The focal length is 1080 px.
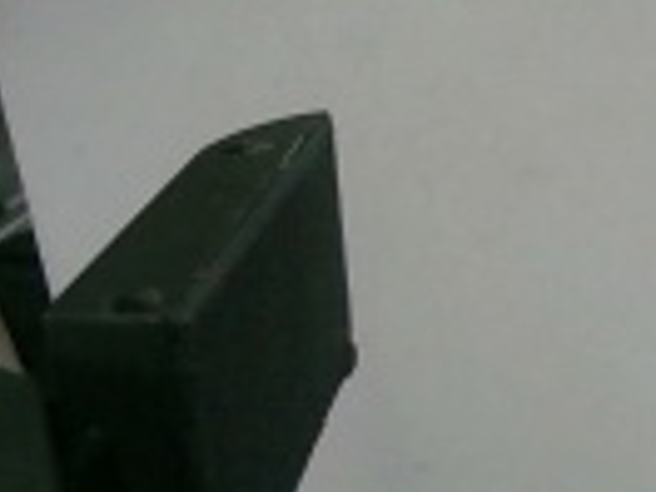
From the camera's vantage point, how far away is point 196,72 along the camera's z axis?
0.288 meters

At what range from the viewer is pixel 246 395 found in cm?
8.6

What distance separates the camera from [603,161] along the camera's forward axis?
20.3 cm

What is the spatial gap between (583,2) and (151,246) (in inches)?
6.51

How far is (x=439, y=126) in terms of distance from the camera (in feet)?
0.759

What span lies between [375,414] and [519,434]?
3.0cm

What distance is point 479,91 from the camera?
9.06 inches

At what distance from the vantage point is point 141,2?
31.9cm

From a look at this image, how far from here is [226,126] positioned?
0.270 meters

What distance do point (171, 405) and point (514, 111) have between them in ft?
0.515

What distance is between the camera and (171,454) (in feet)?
0.259

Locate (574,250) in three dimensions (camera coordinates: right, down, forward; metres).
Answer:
(0.045, 0.001, 0.195)

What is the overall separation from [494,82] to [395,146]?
25 millimetres

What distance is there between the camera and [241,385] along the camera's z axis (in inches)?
3.33

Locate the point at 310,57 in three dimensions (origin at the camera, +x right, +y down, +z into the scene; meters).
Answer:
(-0.003, -0.045, 0.267)

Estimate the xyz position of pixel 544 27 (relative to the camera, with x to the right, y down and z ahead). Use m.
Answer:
(0.047, -0.048, 0.230)

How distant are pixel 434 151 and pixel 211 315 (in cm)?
15.3

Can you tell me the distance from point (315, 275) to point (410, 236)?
0.392 ft
